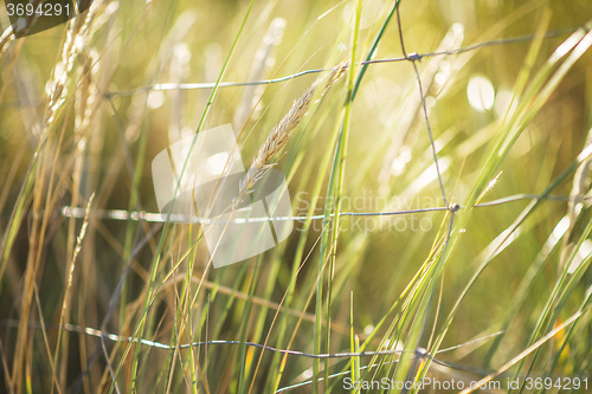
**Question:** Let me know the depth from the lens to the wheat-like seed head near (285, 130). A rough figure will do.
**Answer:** I'd estimate 63 centimetres.

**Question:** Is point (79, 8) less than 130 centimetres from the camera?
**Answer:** Yes

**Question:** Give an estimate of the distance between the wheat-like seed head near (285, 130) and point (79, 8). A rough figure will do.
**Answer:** Looks like 28 centimetres.

